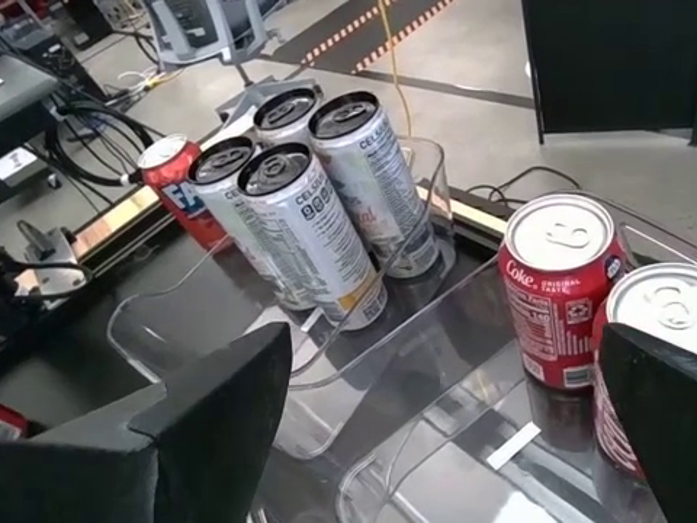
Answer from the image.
<question>Let me know the depth of point (527, 400).</question>
<answer>approx. 12.3 inches</answer>
<question>Compute the norm of the vector from point (96, 185) to point (484, 391).</question>
<answer>approx. 54.8 inches</answer>
<question>Work out how far point (2, 132) is from the camera's viewpoint.</question>
<answer>approx. 32.3 inches</answer>
<question>Guess how far point (484, 391) is from the lens.</question>
<answer>approx. 13.0 inches</answer>
